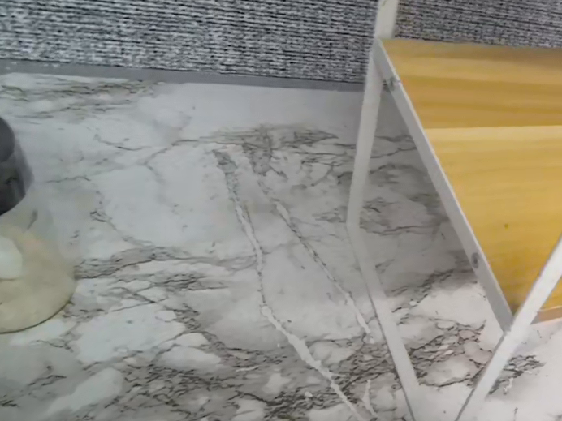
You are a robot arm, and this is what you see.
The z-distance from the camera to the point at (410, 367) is 14.7 in.
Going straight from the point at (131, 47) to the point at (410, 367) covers 14.7 in.
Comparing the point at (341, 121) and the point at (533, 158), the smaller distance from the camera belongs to the point at (533, 158).
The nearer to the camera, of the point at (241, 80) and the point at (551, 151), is the point at (551, 151).
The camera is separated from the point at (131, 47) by 23.1 in.
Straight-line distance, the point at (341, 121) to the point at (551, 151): 10.6 in.
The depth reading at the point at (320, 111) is 21.6 in.
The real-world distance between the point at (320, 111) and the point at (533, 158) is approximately 11.2 in.
